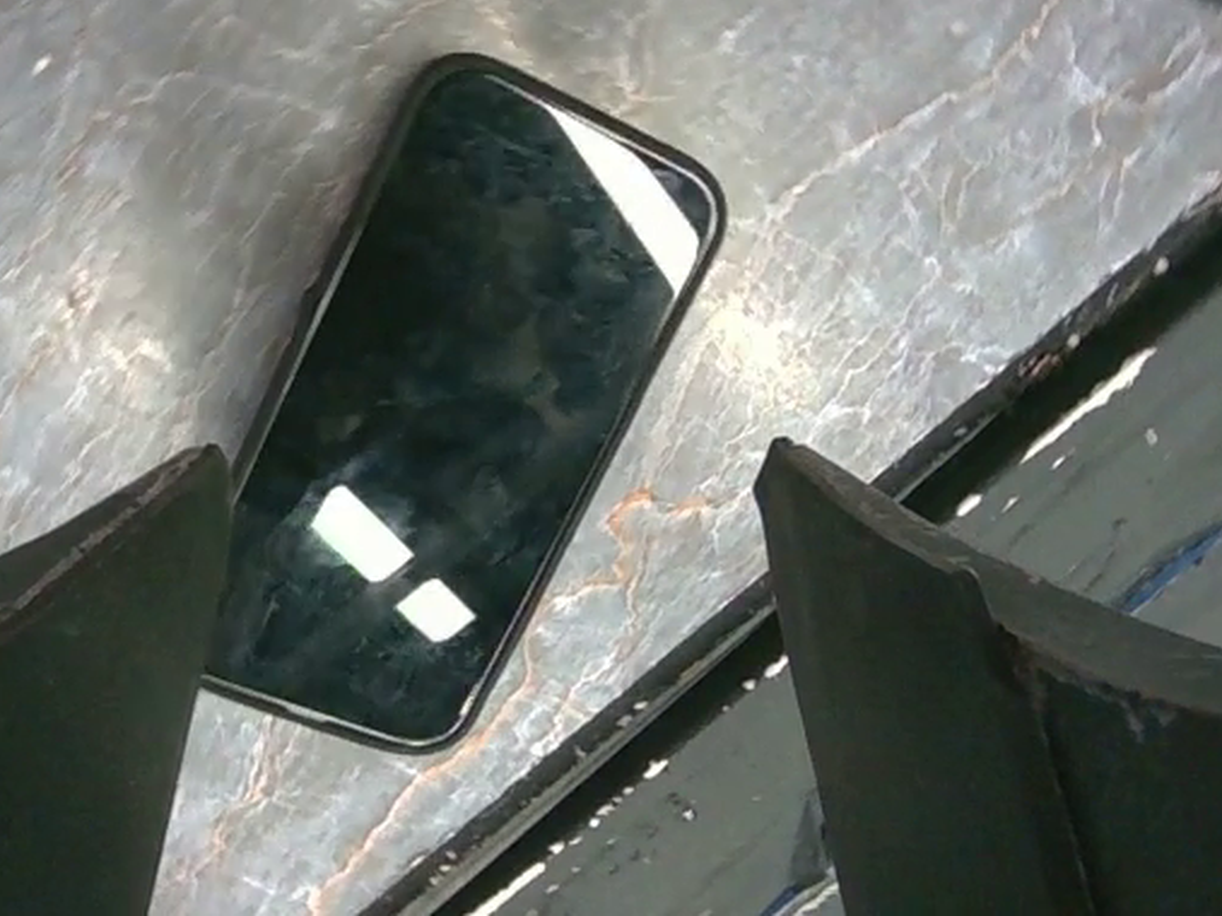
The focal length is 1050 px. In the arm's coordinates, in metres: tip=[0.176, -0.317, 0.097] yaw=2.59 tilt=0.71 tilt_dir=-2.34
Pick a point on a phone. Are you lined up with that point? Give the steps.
Phone: pixel (526, 242)
Going straight down, the gripper lands at: (435, 361)
Gap right in the image ≈ 0.019 m
Gap up in the image ≈ 0.025 m
Image right, in the arm's axes = (cos(yaw), sin(yaw)) = (cos(2.59), sin(2.59)) = (-0.852, 0.524)
Image up, in the arm's axes = (-sin(yaw), cos(yaw)) = (-0.524, -0.852)
Move = gap right · image right + gap up · image up = 0.019 · (-0.852, 0.524) + 0.025 · (-0.524, -0.852) = (-0.029, -0.011) m
New position = tip + move = (0.176, -0.317) + (-0.029, -0.011) = (0.147, -0.328) m
Length of the move = √((-0.029)² + (-0.011)²) = 0.031 m
Lined up (within 0.02 m)? 0.031 ≥ 0.02, so no
